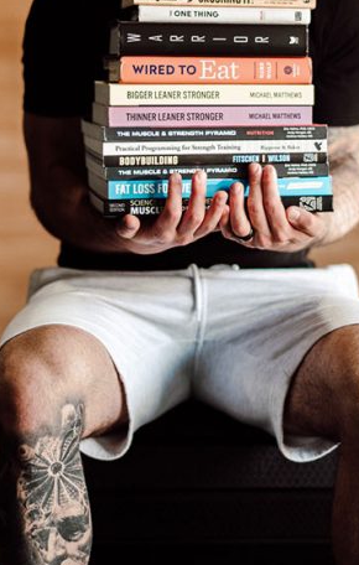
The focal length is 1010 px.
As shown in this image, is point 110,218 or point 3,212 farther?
point 3,212

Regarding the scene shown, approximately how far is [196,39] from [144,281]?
38 cm

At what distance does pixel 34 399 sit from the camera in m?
1.32

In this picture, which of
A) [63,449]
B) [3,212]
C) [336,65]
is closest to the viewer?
[63,449]

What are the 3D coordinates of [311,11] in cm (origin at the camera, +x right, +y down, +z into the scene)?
(21, -42, 154)

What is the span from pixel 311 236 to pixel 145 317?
0.28 m

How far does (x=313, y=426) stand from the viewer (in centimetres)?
143

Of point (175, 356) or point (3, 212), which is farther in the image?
point (3, 212)

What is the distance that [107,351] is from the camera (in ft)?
4.75

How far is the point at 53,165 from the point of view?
1.66 metres

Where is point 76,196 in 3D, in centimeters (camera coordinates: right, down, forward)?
(-17, -14, 161)

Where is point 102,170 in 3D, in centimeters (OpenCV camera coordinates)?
(-11, -16, 142)

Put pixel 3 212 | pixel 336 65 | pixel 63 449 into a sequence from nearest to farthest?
pixel 63 449
pixel 336 65
pixel 3 212

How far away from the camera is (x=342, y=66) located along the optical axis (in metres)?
1.66

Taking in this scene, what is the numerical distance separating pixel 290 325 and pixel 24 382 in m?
0.41

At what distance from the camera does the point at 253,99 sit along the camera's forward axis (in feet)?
4.74

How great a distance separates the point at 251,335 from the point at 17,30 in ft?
3.63

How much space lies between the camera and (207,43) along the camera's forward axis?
1431mm

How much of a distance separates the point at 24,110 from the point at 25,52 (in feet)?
0.32

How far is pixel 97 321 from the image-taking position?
57.9 inches

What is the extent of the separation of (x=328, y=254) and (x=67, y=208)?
35.0 inches

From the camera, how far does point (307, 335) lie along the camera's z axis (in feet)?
4.75

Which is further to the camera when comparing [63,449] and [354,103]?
[354,103]
